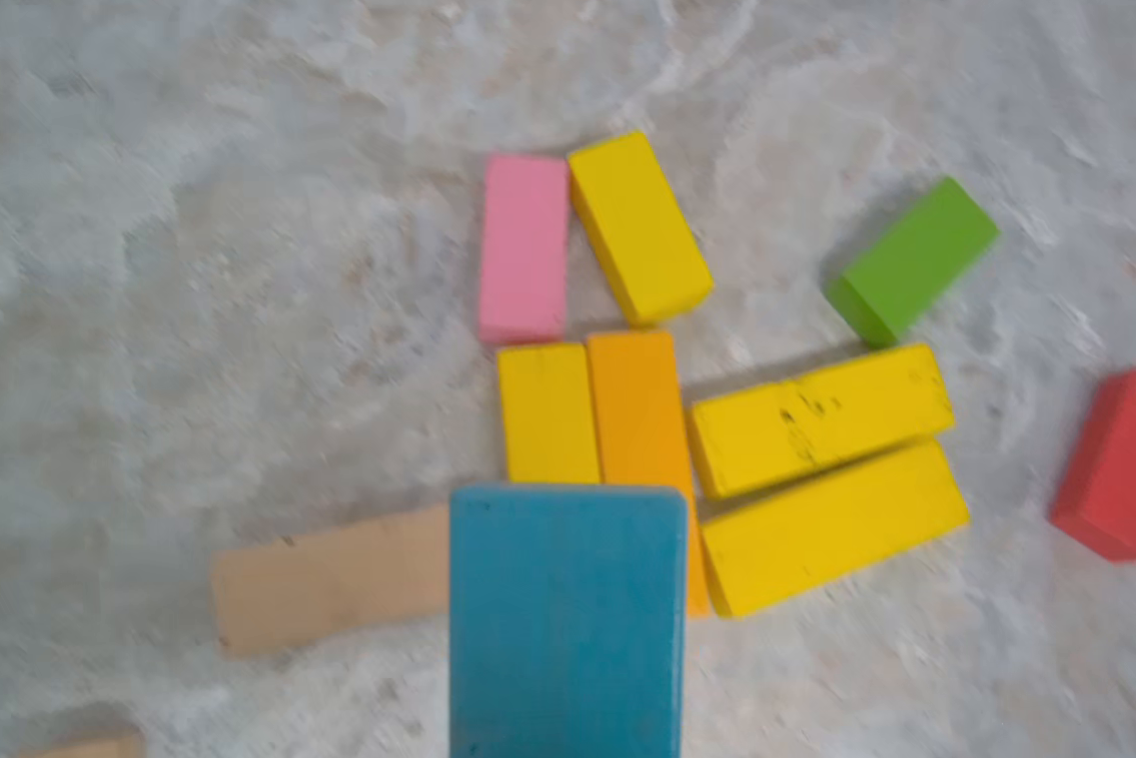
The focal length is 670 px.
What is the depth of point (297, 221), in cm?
22.7
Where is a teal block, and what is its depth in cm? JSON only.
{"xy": [565, 560], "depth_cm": 8.3}
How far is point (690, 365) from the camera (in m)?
0.234
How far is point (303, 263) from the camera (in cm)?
22.5
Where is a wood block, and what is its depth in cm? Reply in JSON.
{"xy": [659, 280], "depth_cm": 22.8}
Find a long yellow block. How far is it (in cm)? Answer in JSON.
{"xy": [772, 435], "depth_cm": 21.8}
